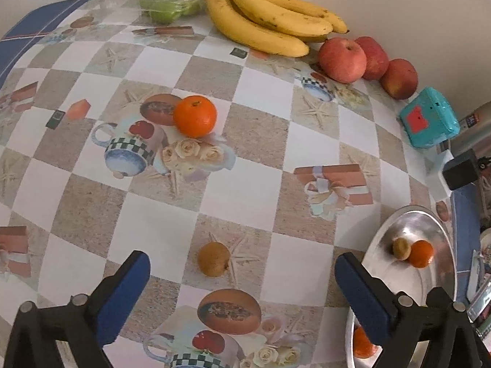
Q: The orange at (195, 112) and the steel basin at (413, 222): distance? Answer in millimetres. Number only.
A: 278
